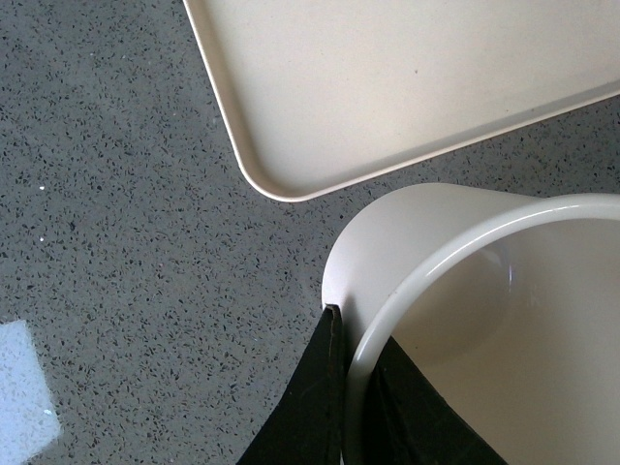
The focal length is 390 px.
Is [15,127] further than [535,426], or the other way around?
[15,127]

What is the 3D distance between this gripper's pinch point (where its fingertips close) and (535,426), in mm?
83

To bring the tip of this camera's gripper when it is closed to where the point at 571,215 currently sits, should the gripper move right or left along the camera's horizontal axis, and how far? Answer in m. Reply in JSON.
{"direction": "right", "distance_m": 0.038}

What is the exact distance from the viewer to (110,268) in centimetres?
23.4

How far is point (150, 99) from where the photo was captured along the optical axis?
24.5 centimetres

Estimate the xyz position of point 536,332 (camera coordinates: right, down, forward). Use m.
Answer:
(0.087, 0.036, 0.146)

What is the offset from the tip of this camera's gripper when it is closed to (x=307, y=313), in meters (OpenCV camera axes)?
(-0.010, 0.025, 0.139)

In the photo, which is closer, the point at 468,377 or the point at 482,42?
the point at 468,377

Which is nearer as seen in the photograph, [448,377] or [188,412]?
[448,377]

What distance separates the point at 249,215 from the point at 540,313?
16.3cm

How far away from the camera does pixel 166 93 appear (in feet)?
0.808

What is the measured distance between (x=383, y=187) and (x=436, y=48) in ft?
0.333

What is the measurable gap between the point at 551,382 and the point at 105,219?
0.795 feet

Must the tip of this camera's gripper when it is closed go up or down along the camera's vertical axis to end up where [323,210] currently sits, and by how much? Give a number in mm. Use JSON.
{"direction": "up", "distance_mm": 39}

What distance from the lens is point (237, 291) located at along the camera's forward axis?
0.782ft

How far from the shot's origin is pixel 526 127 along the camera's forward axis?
25.6 centimetres

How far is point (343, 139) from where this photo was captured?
25.0 cm

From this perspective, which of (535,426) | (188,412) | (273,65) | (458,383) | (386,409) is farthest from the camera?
(273,65)

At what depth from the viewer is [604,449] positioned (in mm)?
113

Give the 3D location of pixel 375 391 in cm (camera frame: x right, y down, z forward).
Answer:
(1.2, 2.8, 7.1)

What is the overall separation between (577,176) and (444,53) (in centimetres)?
12.1

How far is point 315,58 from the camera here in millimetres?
254

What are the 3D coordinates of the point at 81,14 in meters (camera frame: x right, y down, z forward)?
(-0.148, -0.146, 0.248)

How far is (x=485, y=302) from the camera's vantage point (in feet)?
0.541

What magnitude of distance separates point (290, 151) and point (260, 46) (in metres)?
0.074

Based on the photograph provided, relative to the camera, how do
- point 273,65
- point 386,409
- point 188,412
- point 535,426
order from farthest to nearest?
point 273,65 > point 188,412 > point 535,426 > point 386,409

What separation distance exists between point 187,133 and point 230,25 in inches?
3.08
